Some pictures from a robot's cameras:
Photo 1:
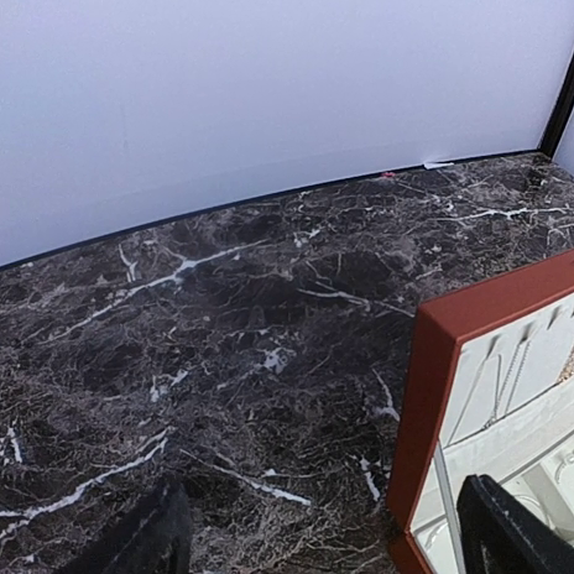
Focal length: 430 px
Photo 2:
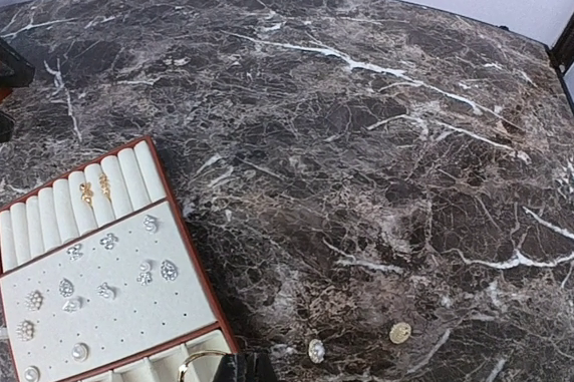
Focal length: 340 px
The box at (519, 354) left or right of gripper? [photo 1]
right
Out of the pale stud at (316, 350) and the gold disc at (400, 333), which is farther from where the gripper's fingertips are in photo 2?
gold disc
